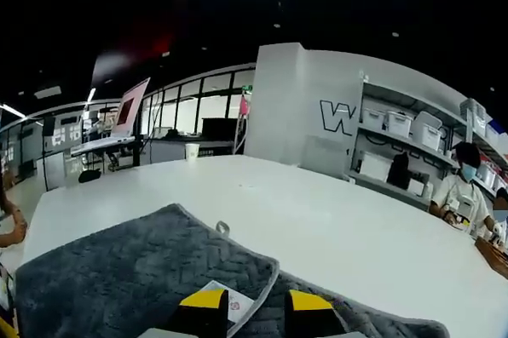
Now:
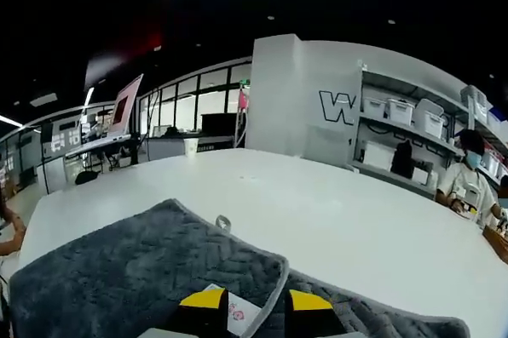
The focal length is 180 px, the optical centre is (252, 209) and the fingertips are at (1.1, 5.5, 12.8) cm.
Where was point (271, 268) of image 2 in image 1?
[264, 268]
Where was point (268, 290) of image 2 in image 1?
[261, 287]
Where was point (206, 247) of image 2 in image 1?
[208, 249]
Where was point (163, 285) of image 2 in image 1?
[170, 280]
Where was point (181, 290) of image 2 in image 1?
[187, 285]
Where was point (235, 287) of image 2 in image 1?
[233, 283]
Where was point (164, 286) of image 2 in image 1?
[171, 281]
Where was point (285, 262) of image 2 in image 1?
[276, 264]
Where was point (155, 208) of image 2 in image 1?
[160, 211]
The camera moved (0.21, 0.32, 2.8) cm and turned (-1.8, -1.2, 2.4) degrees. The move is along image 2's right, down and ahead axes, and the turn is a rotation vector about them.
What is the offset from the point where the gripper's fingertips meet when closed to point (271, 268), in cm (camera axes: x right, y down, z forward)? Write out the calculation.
Match in image 1: (264, 268)
Lens distortion: small
Without the rotation = (264, 268) rotated by (1.8, 1.2, -2.4) degrees = (270, 261)
Parallax in y = 261 - 268 = -7 px, too small to triangulate
Depth ~ 17.6 cm
Right of the camera ~ 2.0 cm
Down from the camera ~ 6.0 cm
Offset = (right, down, depth) - fingertips = (2.0, 6.0, 17.6) - (1.1, 5.5, 12.8) = (0.9, 0.5, 4.8) cm
Between the fingers? no
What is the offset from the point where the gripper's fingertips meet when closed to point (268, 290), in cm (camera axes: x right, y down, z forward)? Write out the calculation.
Match in image 1: (261, 287)
Lens distortion: small
Without the rotation = (261, 287) rotated by (1.8, 1.2, -2.4) degrees = (268, 280)
Parallax in y = 280 - 290 = -10 px
Pixels from centre = 280 - 209 = 71 px
Depth = (focal length * move down - pixels from centre * move ahead) / parallax = (180 * 0.32 - 71 * 2.8) / (-10) = (57.6 - 198.8) / (-10) = -141.2 / (-10) = 14.1 cm
Right of the camera ~ 1.4 cm
Down from the camera ~ 6.8 cm
Offset = (right, down, depth) - fingertips = (1.4, 6.8, 14.1) - (1.1, 5.5, 12.8) = (0.3, 1.3, 1.3) cm
Between the fingers? maybe
